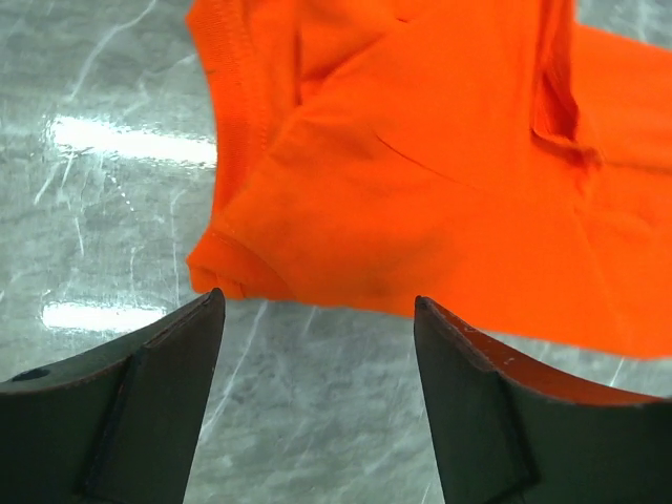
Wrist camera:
From the camera's viewpoint, is the surface at (600, 47) closer in than the surface at (99, 286)? Yes or no? -> No
Range to the surface at (362, 51)? Spell it out. -> Twenty-two centimetres
Distance from camera to the surface at (466, 193): does it exceed 20 centimetres? Yes or no? -> Yes
does the surface at (419, 290) exceed 63 centimetres in distance from the camera
Yes or no? -> No
